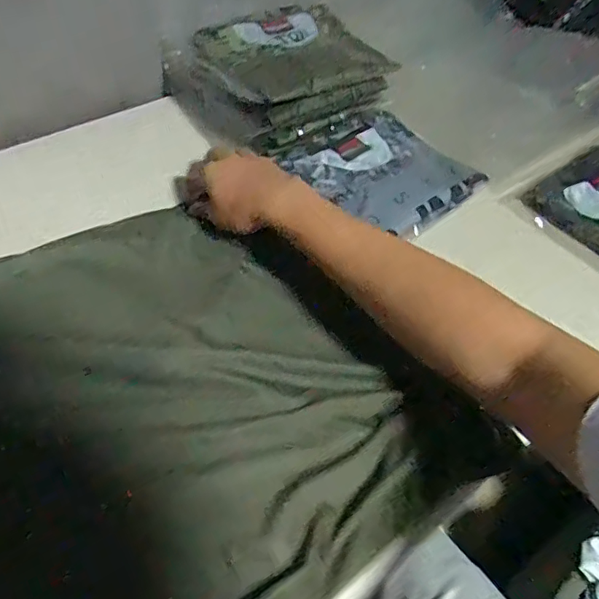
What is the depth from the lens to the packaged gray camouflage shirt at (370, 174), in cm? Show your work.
Opposite edges: (277, 158), (488, 179)
Actual size across the line of sight ≈ 24.8 cm
Size in pixels = √((488 - 277)² + (179 - 158)²) = 212 px
Focal length ≈ 530 px
Depth = focal length × actual size / size in pixels = 530 × 24.8 / 212 = 62.0 cm
